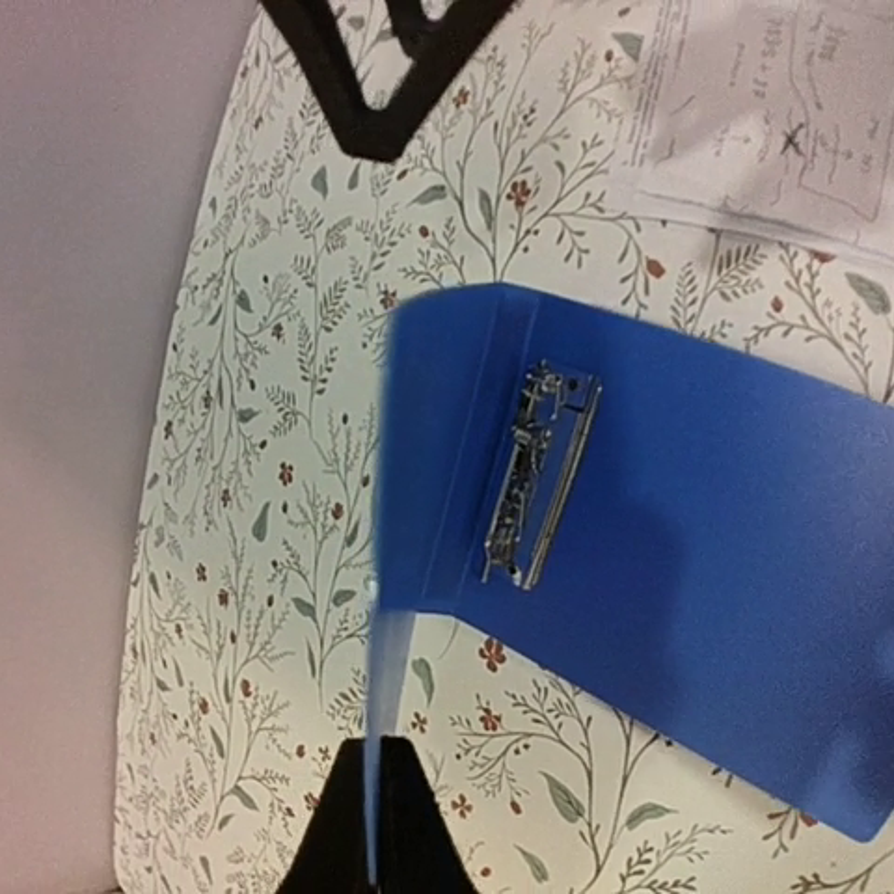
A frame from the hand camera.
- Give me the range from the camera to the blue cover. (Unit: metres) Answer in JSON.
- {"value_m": 0.209}
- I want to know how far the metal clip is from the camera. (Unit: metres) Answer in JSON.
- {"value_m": 0.275}
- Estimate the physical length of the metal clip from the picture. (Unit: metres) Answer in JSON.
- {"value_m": 0.099}
